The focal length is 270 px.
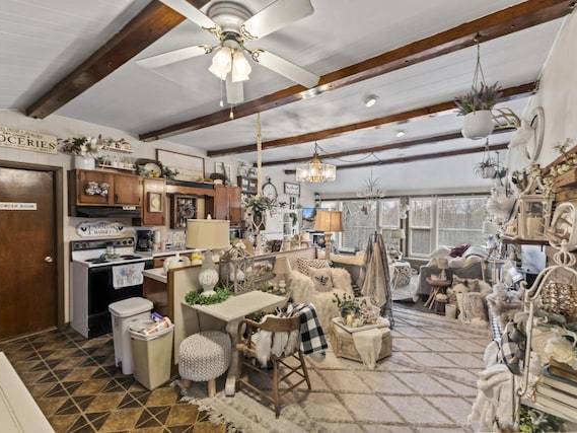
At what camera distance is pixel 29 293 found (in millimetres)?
3507

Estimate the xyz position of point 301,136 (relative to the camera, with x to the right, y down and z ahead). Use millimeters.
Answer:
(225, -1328, 4500)

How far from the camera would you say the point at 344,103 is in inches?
126

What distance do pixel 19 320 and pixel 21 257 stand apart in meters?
0.79

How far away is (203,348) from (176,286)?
0.62 meters

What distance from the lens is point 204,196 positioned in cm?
536

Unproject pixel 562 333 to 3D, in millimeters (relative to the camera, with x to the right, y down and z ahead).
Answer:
(1019, 433, 991)

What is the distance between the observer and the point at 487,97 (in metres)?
2.09

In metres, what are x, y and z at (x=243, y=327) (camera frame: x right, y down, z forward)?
(-0.42, 1.05, 2.59)

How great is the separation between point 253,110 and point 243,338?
2453 millimetres

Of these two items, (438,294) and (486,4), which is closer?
(486,4)

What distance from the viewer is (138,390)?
2.43 metres

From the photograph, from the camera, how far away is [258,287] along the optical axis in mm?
3208

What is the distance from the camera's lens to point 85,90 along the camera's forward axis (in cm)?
268

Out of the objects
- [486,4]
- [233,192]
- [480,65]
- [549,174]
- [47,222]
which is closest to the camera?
[486,4]

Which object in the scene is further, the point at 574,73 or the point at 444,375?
the point at 444,375

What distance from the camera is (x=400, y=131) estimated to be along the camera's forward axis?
168 inches

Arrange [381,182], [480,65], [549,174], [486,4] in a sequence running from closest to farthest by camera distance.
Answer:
1. [486,4]
2. [549,174]
3. [480,65]
4. [381,182]

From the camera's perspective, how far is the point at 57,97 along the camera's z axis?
2684 mm

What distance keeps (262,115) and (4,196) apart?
128 inches

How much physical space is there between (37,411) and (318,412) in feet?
6.13

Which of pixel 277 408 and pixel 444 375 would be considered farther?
pixel 444 375

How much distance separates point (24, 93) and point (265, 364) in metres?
3.57
